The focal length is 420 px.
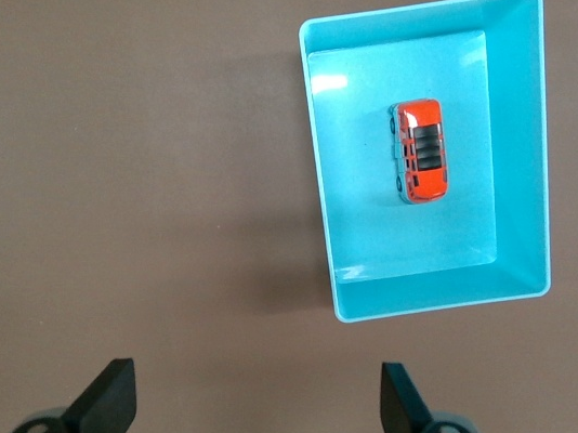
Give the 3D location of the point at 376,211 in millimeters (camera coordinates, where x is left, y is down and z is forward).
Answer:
(-114, -6, 548)

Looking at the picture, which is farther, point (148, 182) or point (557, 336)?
point (557, 336)

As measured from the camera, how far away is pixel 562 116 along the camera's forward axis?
0.527 meters

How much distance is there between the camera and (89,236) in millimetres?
551

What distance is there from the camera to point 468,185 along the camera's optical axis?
21.36 inches

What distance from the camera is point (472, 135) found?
0.531m

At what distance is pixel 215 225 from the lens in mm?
549

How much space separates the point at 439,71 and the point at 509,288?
0.903ft

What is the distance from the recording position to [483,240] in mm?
555

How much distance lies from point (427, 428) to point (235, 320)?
0.483 metres

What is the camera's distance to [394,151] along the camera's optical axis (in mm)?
534

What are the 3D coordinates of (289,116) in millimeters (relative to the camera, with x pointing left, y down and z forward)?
(-1, -125, 526)

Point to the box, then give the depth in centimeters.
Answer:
[428, 293], 50.5 centimeters

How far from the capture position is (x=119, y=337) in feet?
1.888

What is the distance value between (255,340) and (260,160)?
0.807 feet

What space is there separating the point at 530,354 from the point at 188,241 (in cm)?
50.0

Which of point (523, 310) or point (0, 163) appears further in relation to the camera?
point (523, 310)
